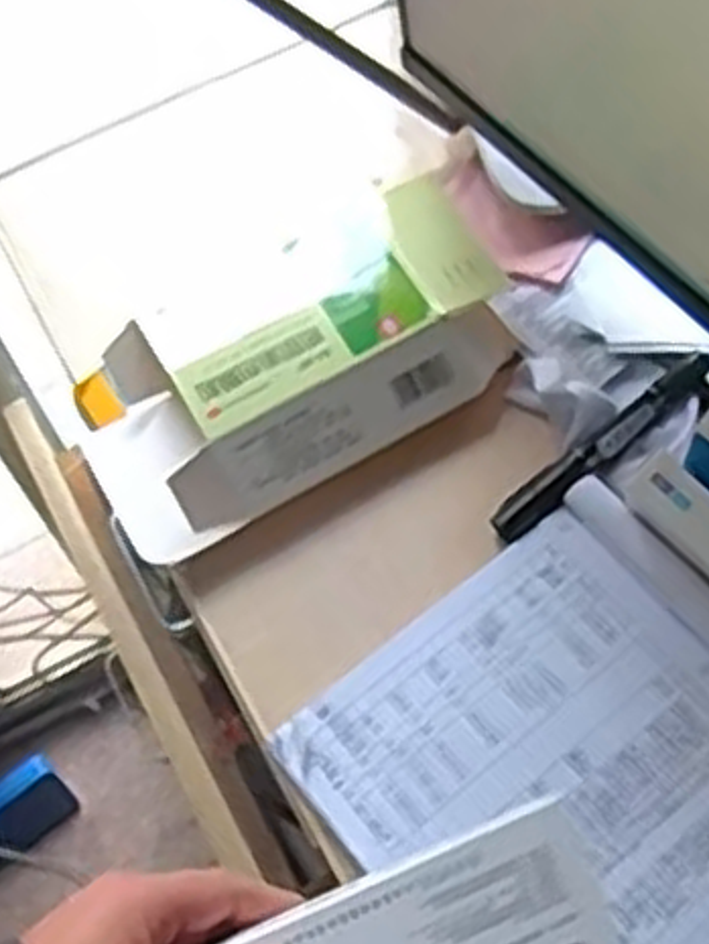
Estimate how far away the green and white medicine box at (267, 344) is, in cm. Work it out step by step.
Endpoints: (93, 469), (485, 251)
Actual size ≈ 24.0 cm
Size in the image = √((485 - 93)² + (469 - 251)²) = 449 px
Focal length ≈ 1300 px
Depth = focal length × actual size / size in the image = 1300 × 24.0 / 449 = 69.5 cm
